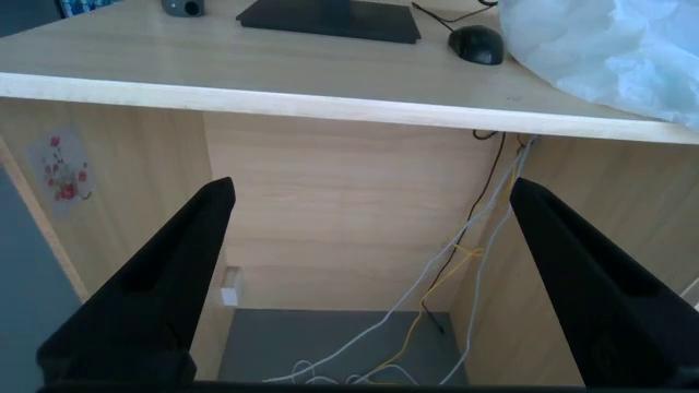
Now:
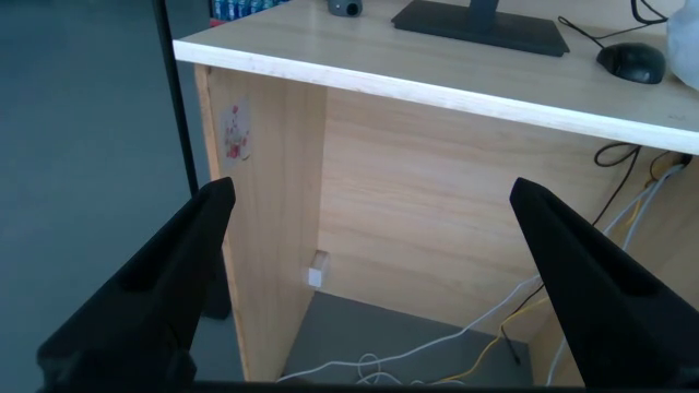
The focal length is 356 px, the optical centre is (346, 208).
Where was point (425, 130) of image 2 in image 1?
[311, 127]
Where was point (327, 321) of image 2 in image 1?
[251, 338]
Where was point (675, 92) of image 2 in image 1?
[514, 70]
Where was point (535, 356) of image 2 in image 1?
[456, 322]
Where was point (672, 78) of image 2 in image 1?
[509, 57]
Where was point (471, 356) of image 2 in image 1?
[399, 337]
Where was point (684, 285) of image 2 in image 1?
hidden
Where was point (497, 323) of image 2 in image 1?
[418, 300]
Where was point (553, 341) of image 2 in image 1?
[468, 305]
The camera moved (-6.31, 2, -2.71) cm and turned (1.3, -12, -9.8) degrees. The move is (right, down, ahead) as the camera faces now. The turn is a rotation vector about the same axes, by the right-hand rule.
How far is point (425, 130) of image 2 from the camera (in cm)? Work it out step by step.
In image 1: (311, 127)
Lens distortion: small
Without the rotation = (311, 127) rotated by (-1.3, 12, 9.8) degrees = (399, 137)
Shift in x = 399 - 425 = -26 px
Pixels from centre = 399 - 346 = 53 px
Depth = (focal length · move right - pixels from centre · move ahead) / shift = (356 · (-6.31) - 53 · (-2.71)) / (-26) = (-2246.36 - (-143.63)) / (-26) = -2102.73 / (-26) = 80.9 cm
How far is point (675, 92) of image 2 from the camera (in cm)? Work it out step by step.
In image 1: (514, 70)
Lens distortion: too large to triangulate
Depth ≈ 36.4 cm
